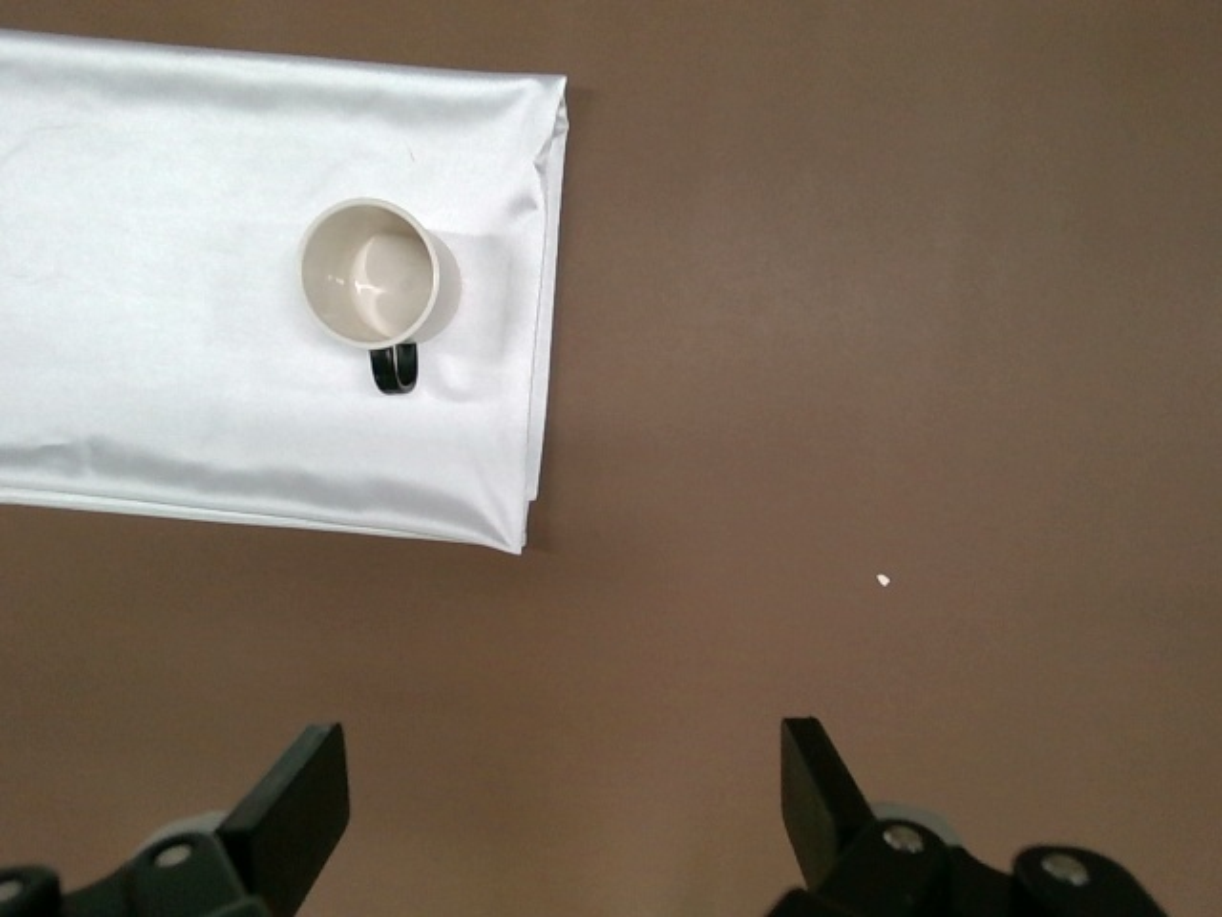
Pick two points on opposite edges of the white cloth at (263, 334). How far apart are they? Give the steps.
Real span ≈ 34.6 cm
Opposite edges: (248, 522), (286, 57)
Span in the image = √((286 - 248)² + (522 - 57)²) = 467 px
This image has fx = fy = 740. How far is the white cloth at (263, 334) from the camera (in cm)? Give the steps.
Distance from the camera = focal length × real span / span in the image = 740 × 34.6 / 467 = 54.8 cm
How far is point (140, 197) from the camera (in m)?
0.552
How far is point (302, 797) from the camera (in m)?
0.127
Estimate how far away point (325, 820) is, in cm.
13.8
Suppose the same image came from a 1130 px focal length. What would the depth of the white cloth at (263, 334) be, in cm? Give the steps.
Distance from the camera = focal length × real span / span in the image = 1130 × 34.6 / 467 = 83.7 cm
